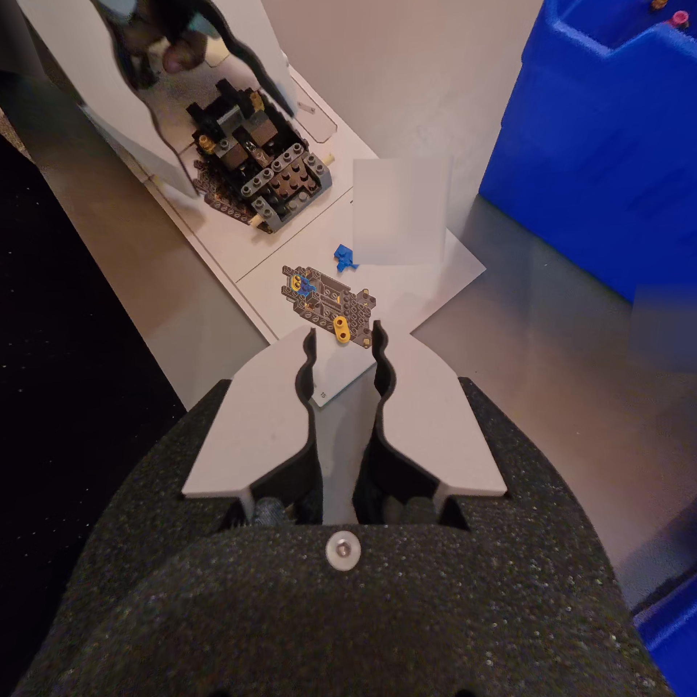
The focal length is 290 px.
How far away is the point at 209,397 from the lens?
8.7 cm

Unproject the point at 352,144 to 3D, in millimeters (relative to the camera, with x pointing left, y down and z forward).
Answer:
(-3, -131, 188)

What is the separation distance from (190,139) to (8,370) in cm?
18.2

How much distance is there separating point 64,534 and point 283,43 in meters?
0.35

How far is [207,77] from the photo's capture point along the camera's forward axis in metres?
0.20

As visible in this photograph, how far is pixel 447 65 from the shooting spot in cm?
18.9

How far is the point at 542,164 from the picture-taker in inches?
5.12

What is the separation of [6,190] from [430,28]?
1.013 ft

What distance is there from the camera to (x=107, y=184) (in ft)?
0.66

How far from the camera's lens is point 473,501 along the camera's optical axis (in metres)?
0.06

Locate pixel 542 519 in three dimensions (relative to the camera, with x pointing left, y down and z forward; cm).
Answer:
(-3.8, 3.4, 5.7)

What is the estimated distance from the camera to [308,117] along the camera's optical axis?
19.2 centimetres

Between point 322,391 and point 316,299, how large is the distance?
0.06 meters

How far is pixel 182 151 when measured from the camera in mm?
195

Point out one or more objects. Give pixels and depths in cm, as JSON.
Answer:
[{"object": "blue plastic bin", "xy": [596, 151], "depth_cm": 10.9}]

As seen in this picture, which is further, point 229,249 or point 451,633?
point 229,249

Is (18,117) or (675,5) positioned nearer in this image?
(675,5)

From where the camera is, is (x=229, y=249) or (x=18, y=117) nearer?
(x=229, y=249)
